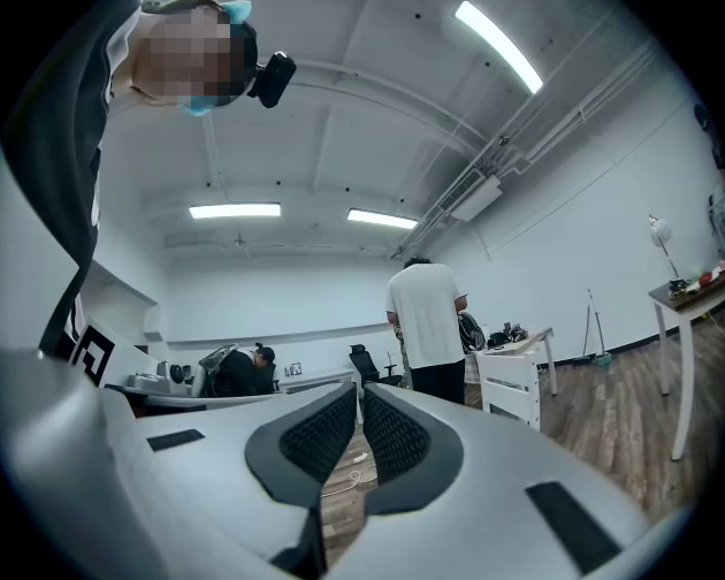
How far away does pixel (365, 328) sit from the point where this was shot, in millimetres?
3459 mm

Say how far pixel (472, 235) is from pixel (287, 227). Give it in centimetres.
356.6 cm

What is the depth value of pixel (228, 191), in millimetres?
1972 mm

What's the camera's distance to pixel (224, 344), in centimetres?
233.2 cm

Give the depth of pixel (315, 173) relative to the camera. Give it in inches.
83.5 in

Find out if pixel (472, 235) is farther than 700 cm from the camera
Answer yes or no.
no

